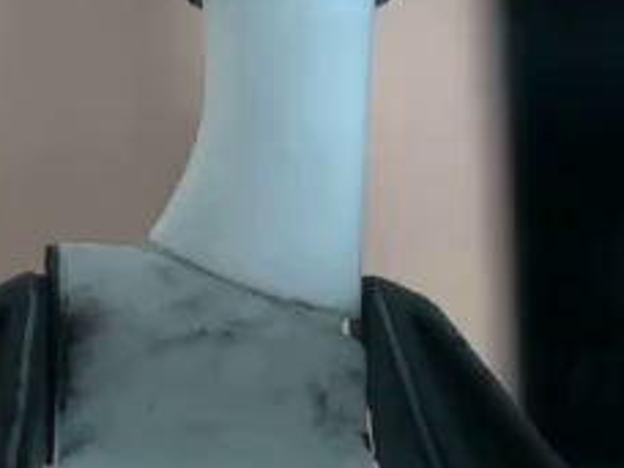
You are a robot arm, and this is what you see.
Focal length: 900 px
Estimate how far from the lens point (28,72) is. A rough figure will do. Answer: The camera is 0.24 meters from point (28,72).
Find out if point (584,168) is farther than 0.2 meters from the camera
Reply YES or NO. Answer: YES
Give an estimate of the distance between point (562,75) and point (1,4). A rough figure will do. Answer: Somewhere around 0.16 meters.
From where this photo was taken, how far away is point (573,130)? A rough figure will do. Answer: The camera is 0.26 meters from point (573,130).
